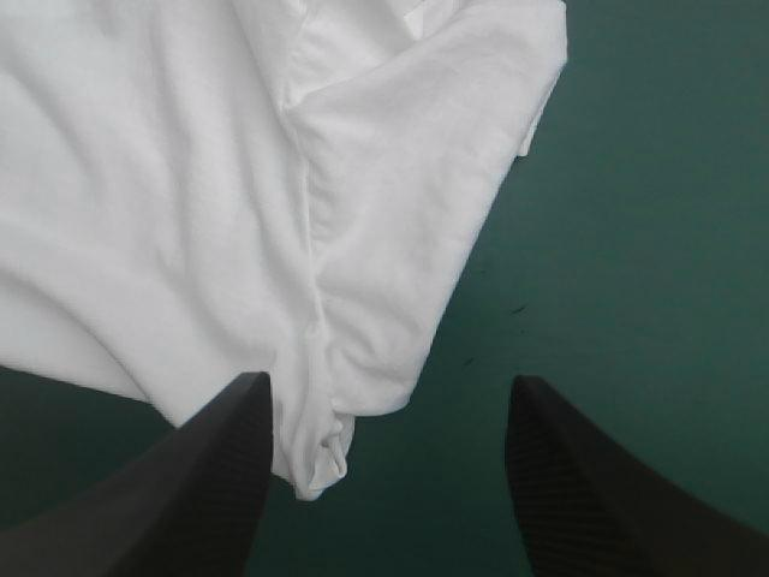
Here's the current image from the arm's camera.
Aligning the TCP with the T-shirt at pixel 249,185 requires a shift to the left.
In the gripper's frame, the T-shirt at pixel 249,185 sits relative to its pointing line, up or down, at 13mm up.
Along where the gripper points, the separation between its tips and the T-shirt at pixel 249,185 is 148mm.
